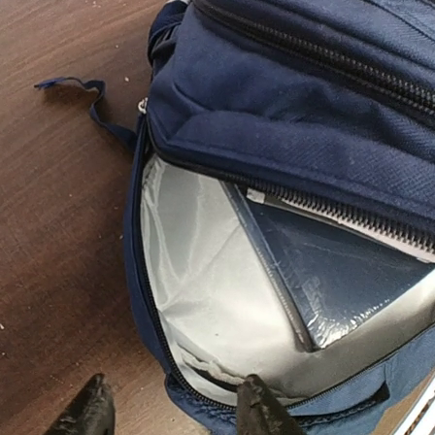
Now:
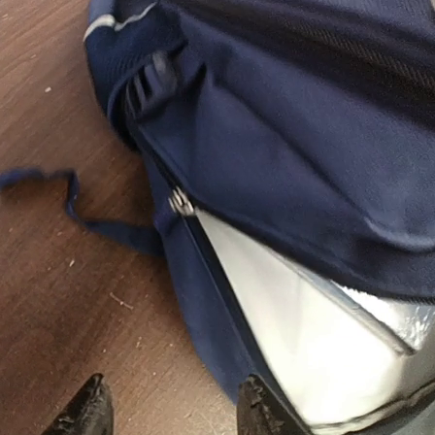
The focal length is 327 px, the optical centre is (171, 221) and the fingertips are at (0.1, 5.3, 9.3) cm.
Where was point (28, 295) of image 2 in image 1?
[74, 257]
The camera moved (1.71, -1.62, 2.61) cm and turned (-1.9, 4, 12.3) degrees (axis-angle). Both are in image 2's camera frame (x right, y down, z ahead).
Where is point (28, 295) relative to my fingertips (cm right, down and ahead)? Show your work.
In image 1: (74, 257)
Lens distortion: too large to triangulate
Depth by eye ≈ 21.3 cm
Right of the camera ≈ -10.1 cm
Down from the camera ≈ 5.3 cm
From the fingertips = (right, down, depth) - fingertips = (-10.1, 5.3, 21.3) - (0.1, 5.3, 9.3) = (-10.2, 0.0, 12.0) cm
Between the fingers? no
